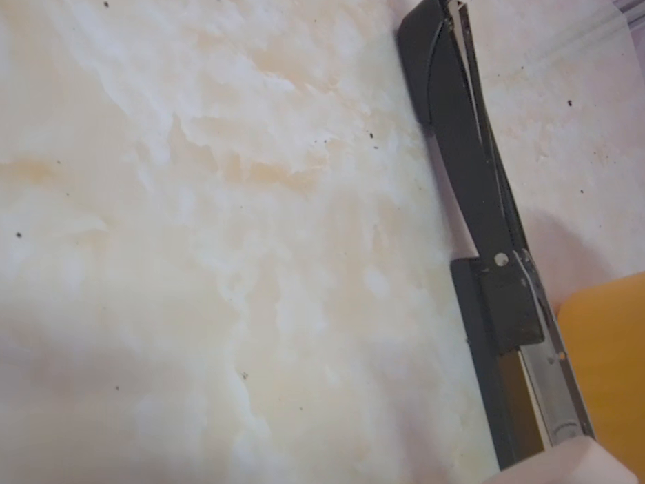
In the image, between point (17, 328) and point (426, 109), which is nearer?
point (17, 328)

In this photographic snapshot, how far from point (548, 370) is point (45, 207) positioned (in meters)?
0.243

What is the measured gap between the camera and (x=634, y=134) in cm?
64.2

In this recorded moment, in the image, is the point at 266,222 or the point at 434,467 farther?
the point at 434,467

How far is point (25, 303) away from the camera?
10.9 centimetres

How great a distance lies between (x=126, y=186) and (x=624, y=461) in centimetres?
29.4

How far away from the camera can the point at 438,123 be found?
0.290 metres

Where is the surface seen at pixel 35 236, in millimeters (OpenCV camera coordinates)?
(-81, -2, 116)

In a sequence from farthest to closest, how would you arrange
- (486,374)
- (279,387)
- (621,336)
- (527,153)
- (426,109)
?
(527,153) > (621,336) > (426,109) > (486,374) > (279,387)

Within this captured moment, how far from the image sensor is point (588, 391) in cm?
31.9

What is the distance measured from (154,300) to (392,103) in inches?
7.42

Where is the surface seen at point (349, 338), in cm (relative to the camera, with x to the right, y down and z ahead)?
(1.0, 3.9, 20.4)

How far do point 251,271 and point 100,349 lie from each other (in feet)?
0.218

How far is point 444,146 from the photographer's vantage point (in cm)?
28.8

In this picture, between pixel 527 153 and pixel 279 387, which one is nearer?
pixel 279 387

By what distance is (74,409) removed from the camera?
111 mm

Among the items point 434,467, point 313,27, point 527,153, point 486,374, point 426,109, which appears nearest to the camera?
point 434,467

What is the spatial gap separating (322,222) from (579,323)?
0.673ft

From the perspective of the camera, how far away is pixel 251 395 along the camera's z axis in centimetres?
15.7

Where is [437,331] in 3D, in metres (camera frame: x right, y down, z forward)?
(0.053, 0.043, 0.253)

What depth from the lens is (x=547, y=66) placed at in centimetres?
49.2

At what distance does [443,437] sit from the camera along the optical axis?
0.766 ft

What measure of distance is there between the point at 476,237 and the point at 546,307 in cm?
4.7
